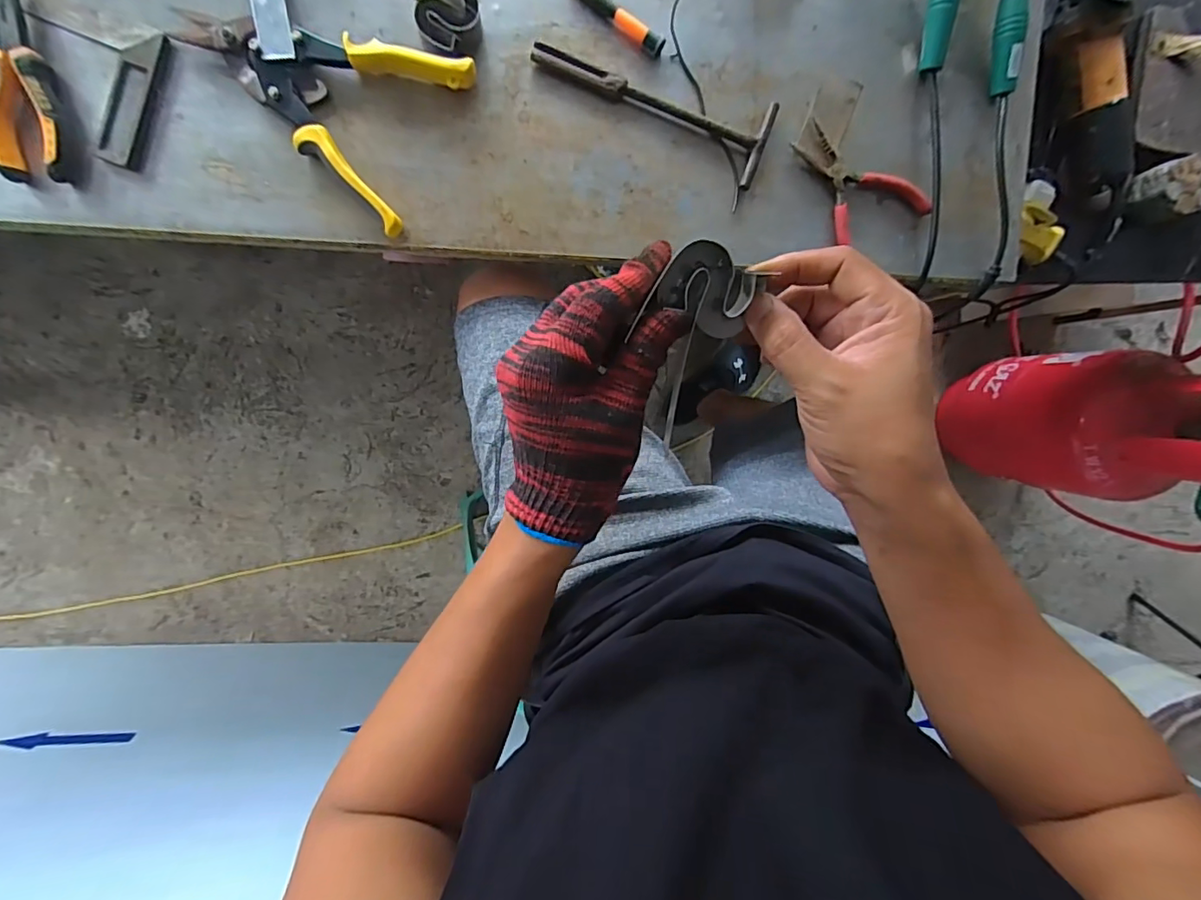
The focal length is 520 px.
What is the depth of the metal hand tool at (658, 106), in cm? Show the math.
Edges: (531, 59), (774, 121)
True size across the line of sight ≈ 22.8 cm
Apparent size = √((774 - 531)² + (121 - 59)²) = 251 px
Depth = focal length × true size / apparent size = 520 × 22.8 / 251 = 47.2 cm
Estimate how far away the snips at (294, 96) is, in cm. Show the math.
Edges: (181, 12), (399, 236)
True size across the line of sight ≈ 26.2 cm
Apparent size = √((399 - 181)² + (236 - 12)²) = 313 px
Depth = focal length × true size / apparent size = 520 × 26.2 / 313 = 43.5 cm
